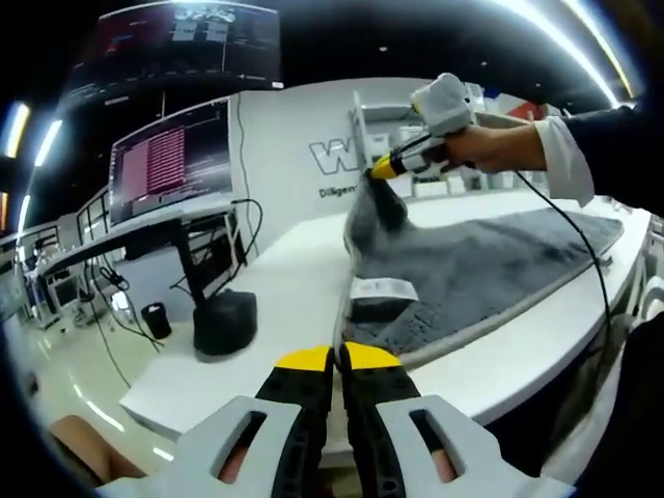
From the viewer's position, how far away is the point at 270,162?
2638 mm

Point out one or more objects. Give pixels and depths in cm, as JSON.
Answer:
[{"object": "grey towel", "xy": [488, 259], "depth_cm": 21.5}]

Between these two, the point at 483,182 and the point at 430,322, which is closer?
the point at 430,322

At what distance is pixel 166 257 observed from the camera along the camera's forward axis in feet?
5.062

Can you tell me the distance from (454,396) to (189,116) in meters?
0.582

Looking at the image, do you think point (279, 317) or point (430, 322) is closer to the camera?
point (430, 322)

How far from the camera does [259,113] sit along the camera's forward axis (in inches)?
97.79

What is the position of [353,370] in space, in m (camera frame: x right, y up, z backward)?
(0.007, -0.050, -0.080)

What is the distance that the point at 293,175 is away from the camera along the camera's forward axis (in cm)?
272.9

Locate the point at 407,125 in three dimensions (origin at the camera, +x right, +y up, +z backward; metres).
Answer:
(0.996, 1.721, -2.629)

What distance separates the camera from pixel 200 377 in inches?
4.66

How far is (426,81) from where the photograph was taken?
2.503 meters

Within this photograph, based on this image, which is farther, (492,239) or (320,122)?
(320,122)

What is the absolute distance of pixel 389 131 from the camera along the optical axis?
2.647 metres

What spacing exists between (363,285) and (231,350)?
12.0cm

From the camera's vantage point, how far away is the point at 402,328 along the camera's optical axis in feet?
0.447

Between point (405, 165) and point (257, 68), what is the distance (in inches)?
18.13

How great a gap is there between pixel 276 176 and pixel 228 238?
0.989 meters
